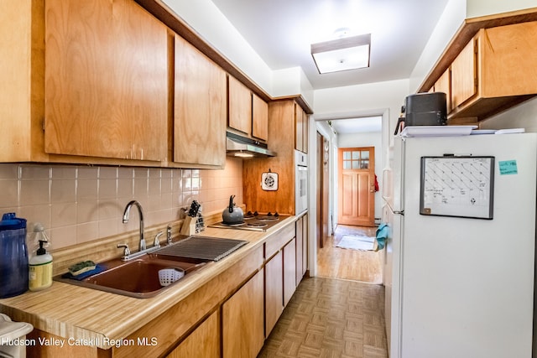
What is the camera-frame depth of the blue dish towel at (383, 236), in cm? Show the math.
Edge pixels: (383, 223), (380, 249)
Physical size across the line of sight ~ 23.6 cm
Size in the image = sqrt((383 - 380)**2 + (249 - 223)**2) = 26 px
Focal length ~ 250 px
Depth = focal length * physical size / size in the image = 250 * 23.6 / 26 = 226.9 cm
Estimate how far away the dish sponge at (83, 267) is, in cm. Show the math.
Edge pixels: (68, 272), (95, 263)
Physical size across the line of sight ~ 12.5 cm
Size in the image = sqrt((95 - 68)**2 + (272 - 263)**2) = 28 px
Depth = focal length * physical size / size in the image = 250 * 12.5 / 28 = 111.6 cm
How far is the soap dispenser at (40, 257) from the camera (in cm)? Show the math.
Edge pixels: (39, 224), (38, 290)
Physical size across the line of sight ~ 25.2 cm
Size in the image = sqrt((39 - 38)**2 + (290 - 224)**2) = 66 px
Depth = focal length * physical size / size in the image = 250 * 25.2 / 66 = 95.5 cm
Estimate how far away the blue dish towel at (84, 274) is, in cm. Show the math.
Edge pixels: (61, 278), (105, 266)
Physical size across the line of sight ~ 19.5 cm
Size in the image = sqrt((105 - 61)**2 + (278 - 266)**2) = 46 px
Depth = focal length * physical size / size in the image = 250 * 19.5 / 46 = 106.0 cm
